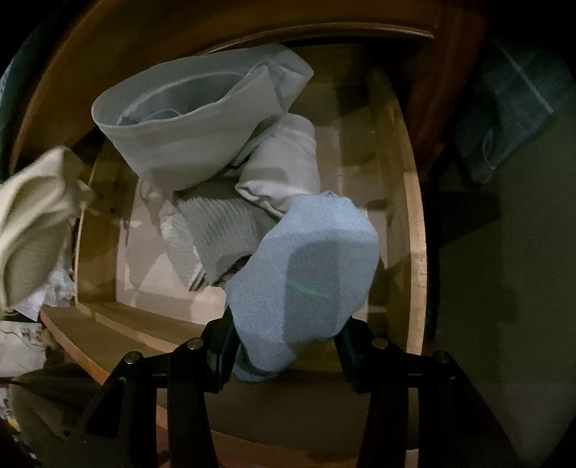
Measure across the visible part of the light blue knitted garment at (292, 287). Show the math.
True span: about 5.0 cm
Edges: (252, 256), (343, 326)
Span in pixels = sqrt((343 - 252)^2 + (326 - 256)^2) = 115 px
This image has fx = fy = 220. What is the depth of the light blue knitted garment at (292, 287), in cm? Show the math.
Distance from the camera = focal length * true span / span in pixels = 220 * 5.0 / 115 = 9.6 cm
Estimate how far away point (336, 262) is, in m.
0.090
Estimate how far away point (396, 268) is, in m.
0.142
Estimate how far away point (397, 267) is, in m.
0.140
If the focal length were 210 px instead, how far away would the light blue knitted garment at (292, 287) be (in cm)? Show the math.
Distance from the camera = focal length * true span / span in pixels = 210 * 5.0 / 115 = 9.1 cm
